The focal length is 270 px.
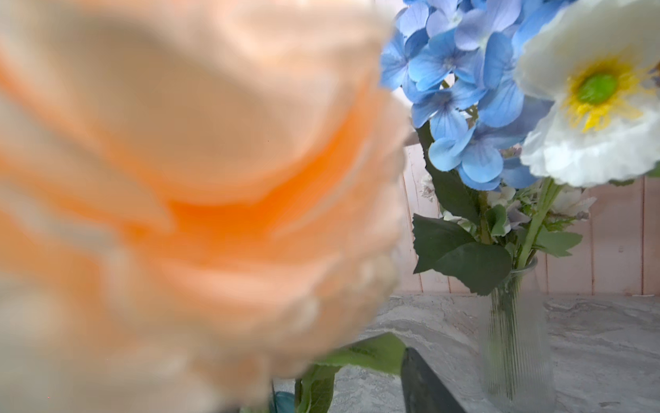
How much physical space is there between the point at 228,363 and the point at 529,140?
0.507 ft

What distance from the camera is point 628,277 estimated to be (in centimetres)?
51.3

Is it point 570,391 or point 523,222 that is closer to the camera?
point 523,222

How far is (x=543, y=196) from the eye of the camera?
0.248 m

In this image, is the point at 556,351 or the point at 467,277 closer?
the point at 467,277

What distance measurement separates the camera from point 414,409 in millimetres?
82

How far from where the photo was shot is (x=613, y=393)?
1.173 ft

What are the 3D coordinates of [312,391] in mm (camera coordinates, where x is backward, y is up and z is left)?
(-171, -114, 12)

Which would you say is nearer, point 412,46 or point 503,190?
point 412,46

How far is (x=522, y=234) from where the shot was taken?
0.288 m

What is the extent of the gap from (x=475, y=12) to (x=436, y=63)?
2.8 cm

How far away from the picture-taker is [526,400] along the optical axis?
342mm

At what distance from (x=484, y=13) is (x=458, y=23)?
0.011m

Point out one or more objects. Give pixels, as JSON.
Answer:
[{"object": "glass vase", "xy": [514, 350]}]

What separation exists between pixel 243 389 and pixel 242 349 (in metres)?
0.022

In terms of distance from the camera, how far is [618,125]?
0.346ft

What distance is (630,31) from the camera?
0.091 metres

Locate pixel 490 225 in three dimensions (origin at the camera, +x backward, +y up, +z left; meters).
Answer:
(-0.289, -0.019, -0.171)
